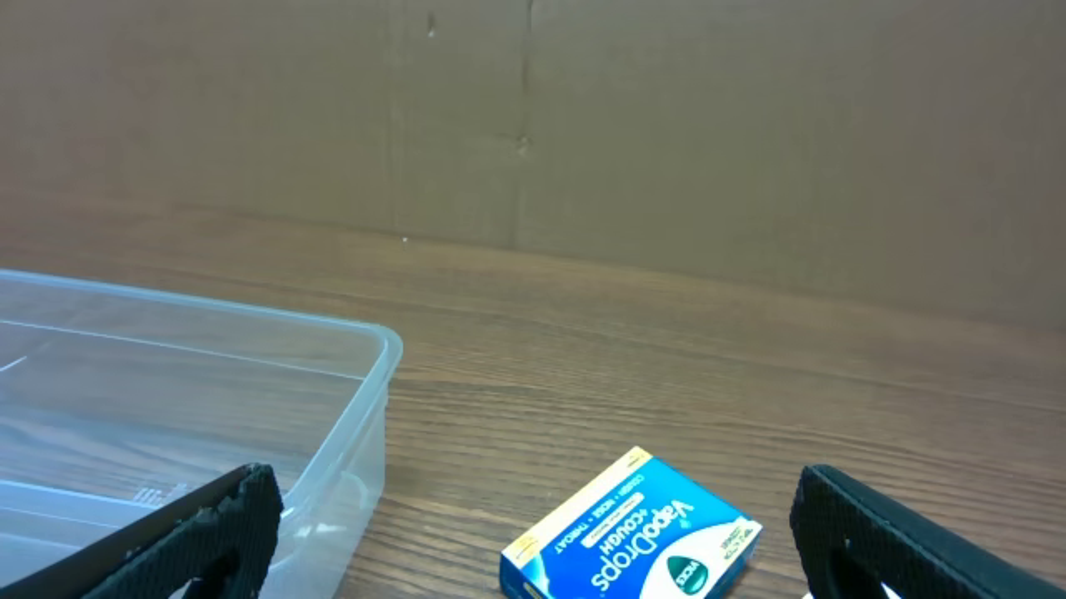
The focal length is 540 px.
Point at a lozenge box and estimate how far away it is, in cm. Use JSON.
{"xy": [645, 539], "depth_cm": 26.5}
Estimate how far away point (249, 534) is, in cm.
8.7
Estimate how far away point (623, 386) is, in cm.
42.1
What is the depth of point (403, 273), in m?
0.564
